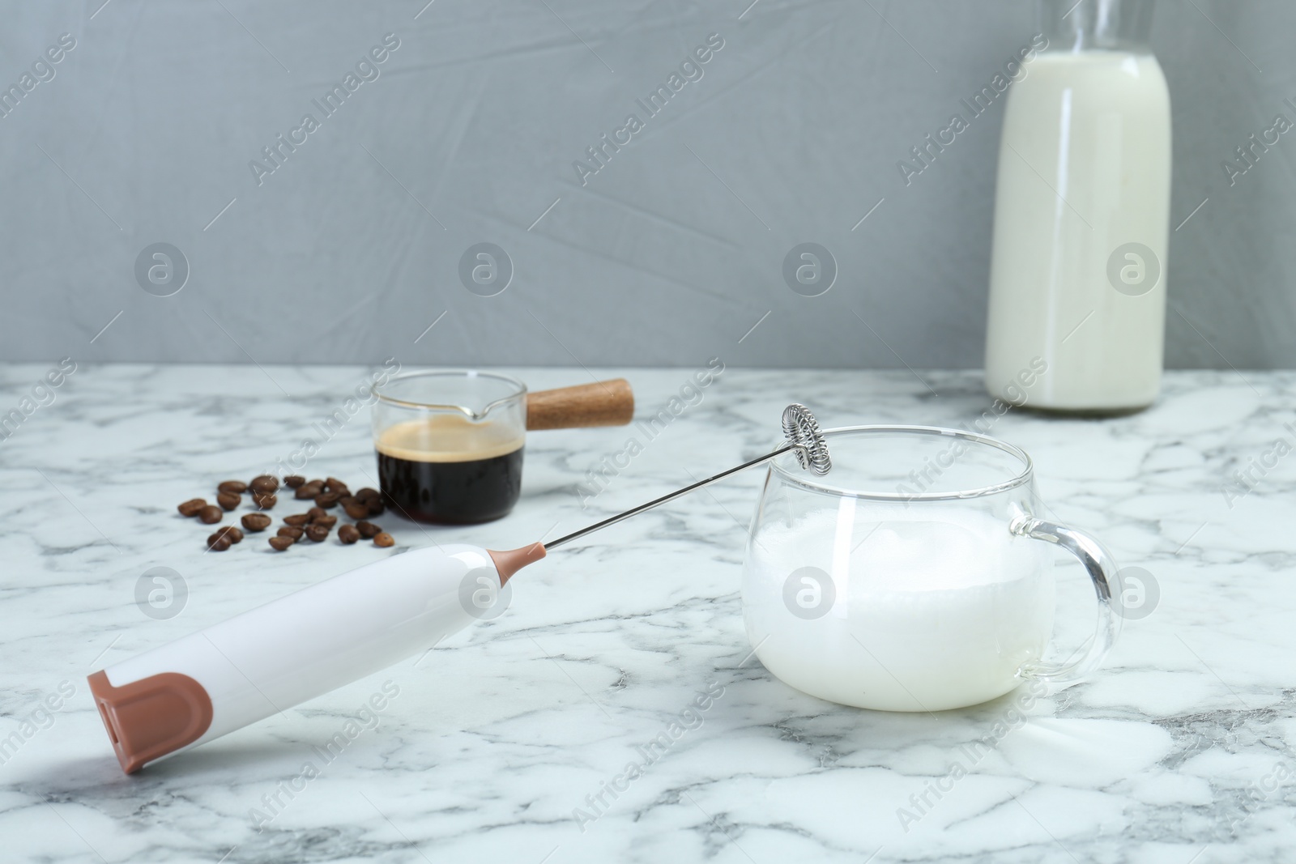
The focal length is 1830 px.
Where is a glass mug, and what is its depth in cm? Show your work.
Location: (911, 572)
Edges: (748, 556), (1111, 592)
Apparent size = sqrt((1111 - 748)^2 + (592 - 556)^2) = 365 px
True size ≈ 11.0 cm
Depth = focal length * true size / apparent size = 1830 * 11.0 / 365 = 55.2 cm
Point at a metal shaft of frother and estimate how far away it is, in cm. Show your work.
Location: (797, 440)
Edges: (546, 546), (820, 433)
Apparent size = sqrt((820 - 546)^2 + (546 - 433)^2) = 296 px
True size ≈ 9.7 cm
Depth = focal length * true size / apparent size = 1830 * 9.7 / 296 = 60.0 cm
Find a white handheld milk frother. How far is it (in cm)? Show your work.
Location: (334, 632)
Edges: (105, 725), (820, 436)
Apparent size = sqrt((820 - 105)^2 + (725 - 436)^2) = 771 px
True size ≈ 23.2 cm
Depth = focal length * true size / apparent size = 1830 * 23.2 / 771 = 55.1 cm
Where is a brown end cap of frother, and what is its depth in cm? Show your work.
Location: (151, 715)
Edges: (101, 717), (211, 712)
Apparent size = sqrt((211 - 101)^2 + (717 - 712)^2) = 110 px
True size ≈ 3.2 cm
Depth = focal length * true size / apparent size = 1830 * 3.2 / 110 = 53.2 cm
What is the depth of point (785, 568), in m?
0.559
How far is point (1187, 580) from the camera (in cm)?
67.8
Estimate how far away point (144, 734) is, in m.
0.530
